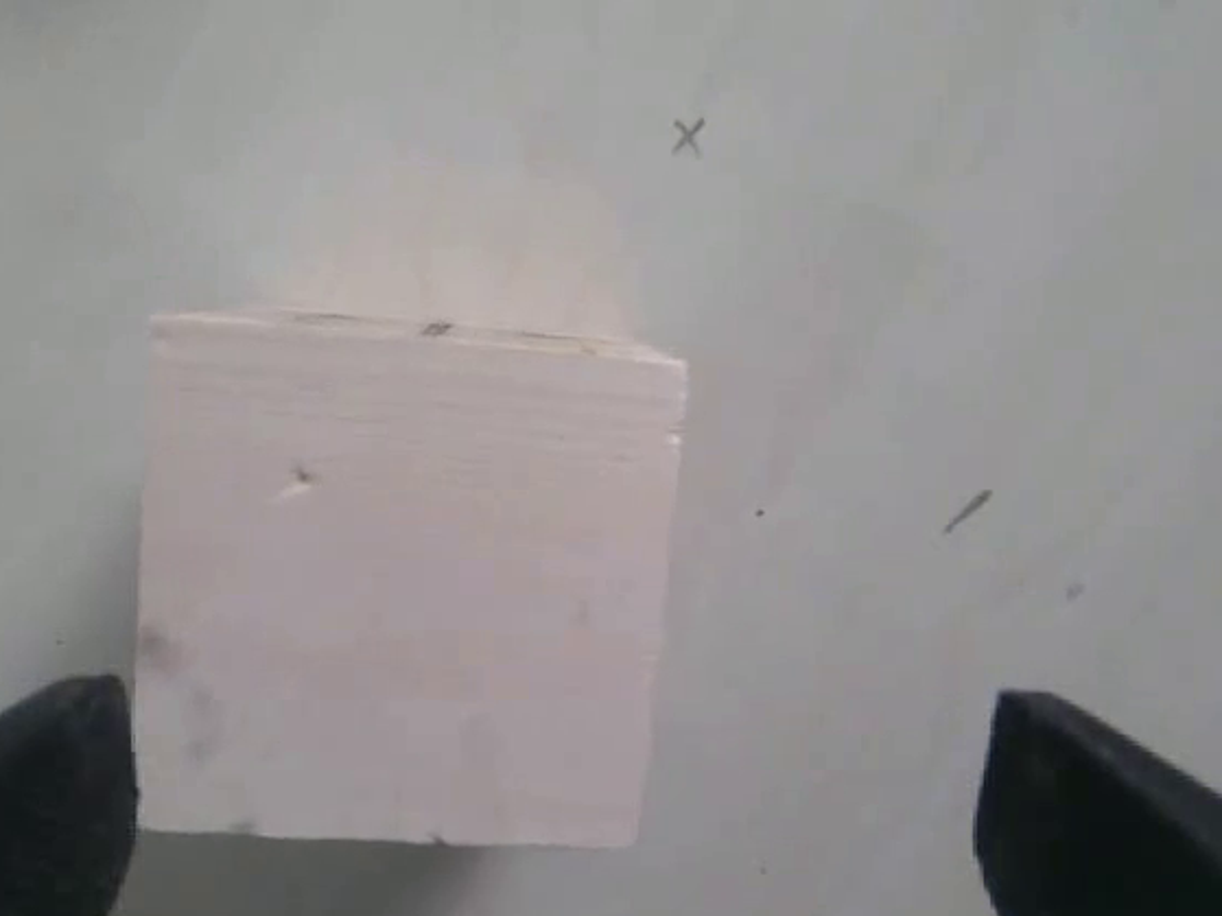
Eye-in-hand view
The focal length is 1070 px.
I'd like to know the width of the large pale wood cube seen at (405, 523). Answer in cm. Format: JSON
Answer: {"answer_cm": 7.8}
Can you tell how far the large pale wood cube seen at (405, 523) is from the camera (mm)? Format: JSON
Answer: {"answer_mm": 162}
